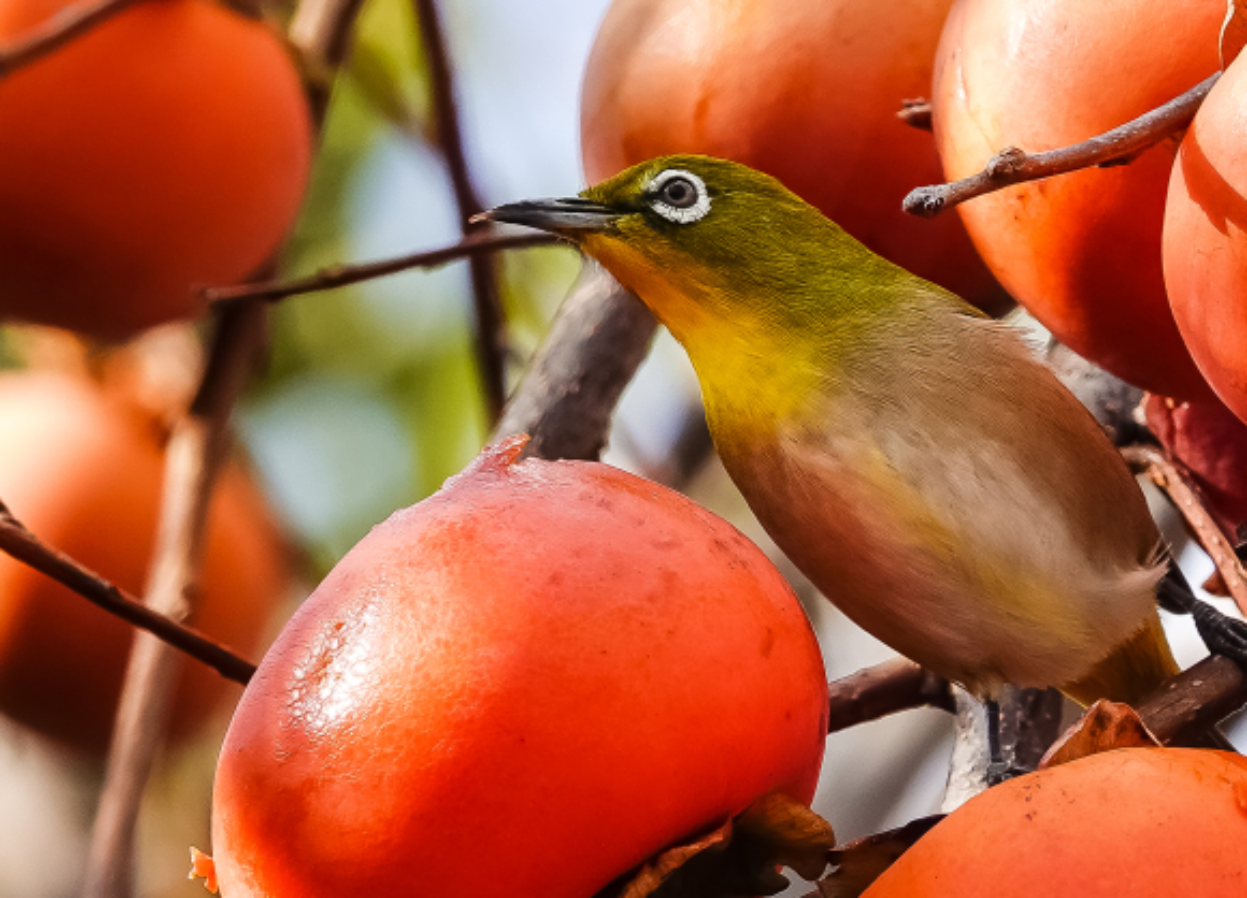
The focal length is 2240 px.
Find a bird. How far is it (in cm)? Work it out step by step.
Position in the image: (891, 432)
Edges: (607, 181), (1155, 684)
Size in the image = sqrt((1155 - 607)^2 + (684 - 181)^2) = 744 px
Actual size: about 8.0 cm
Depth = focal length * actual size / size in the image = 2240 * 8.0 / 744 = 24.1 cm
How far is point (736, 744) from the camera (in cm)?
17.6
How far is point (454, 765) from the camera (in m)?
0.17
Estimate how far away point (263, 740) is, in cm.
17.6
